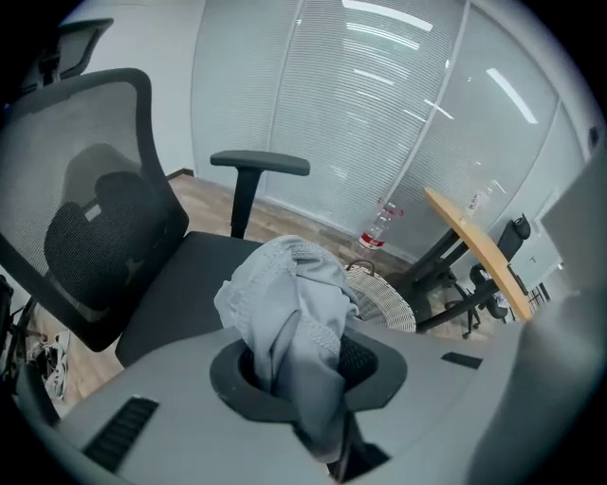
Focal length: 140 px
> Relative to the camera, is the spot at (387, 252) nearer than the basket at (385, 304)?
No
> Measure the straight-line distance from the spot at (387, 252) to the spot at (187, 148). (in feet) Round it. Digits only.
9
> What is the Euclidean distance between the spot at (298, 222) and the basket at (385, 304)? (in feet) Round it. Digits only.
3
> How far does the spot at (229, 180) lie from the point of view of this shot? (in feet) Round it. Digits only.
5
